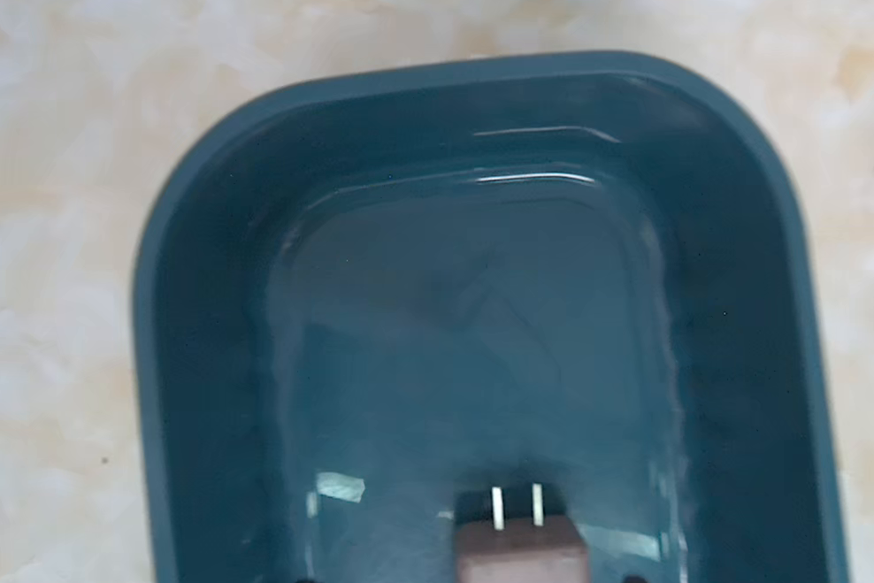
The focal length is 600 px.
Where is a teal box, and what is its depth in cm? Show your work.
Pixel: (780, 274)
Opposite edges: (147, 488), (831, 427)
Size in the image = sqrt((831 - 147)^2 + (488 - 427)^2) = 687 px
Actual size ≈ 16.5 cm
Distance from the camera = focal length * actual size / size in the image = 600 * 16.5 / 687 = 14.4 cm
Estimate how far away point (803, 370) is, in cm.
14.8
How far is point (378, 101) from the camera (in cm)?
14.7
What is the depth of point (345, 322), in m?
0.203
